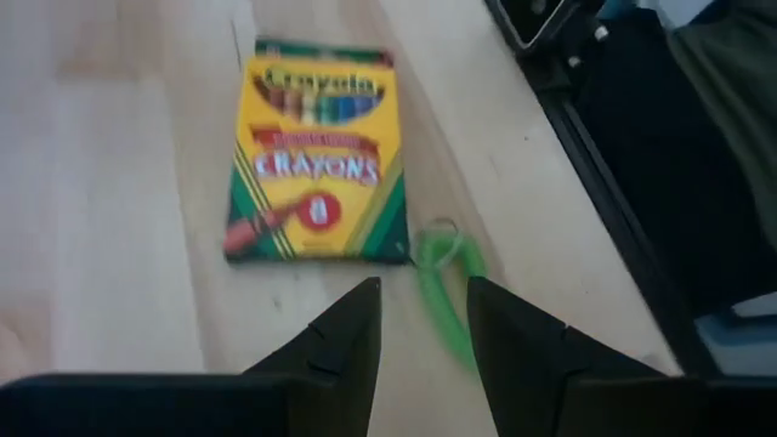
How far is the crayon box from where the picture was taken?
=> Approximately 15.7 cm
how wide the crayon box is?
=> Approximately 6.9 cm
